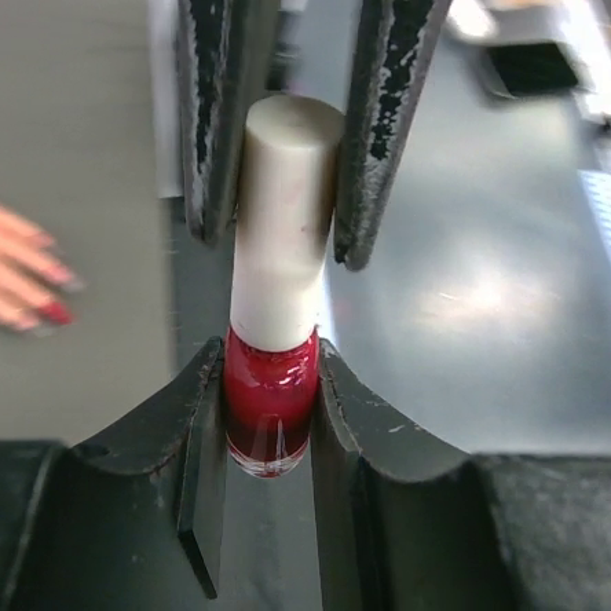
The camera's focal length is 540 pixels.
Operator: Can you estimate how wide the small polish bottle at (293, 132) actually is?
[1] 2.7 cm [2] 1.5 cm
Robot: 2
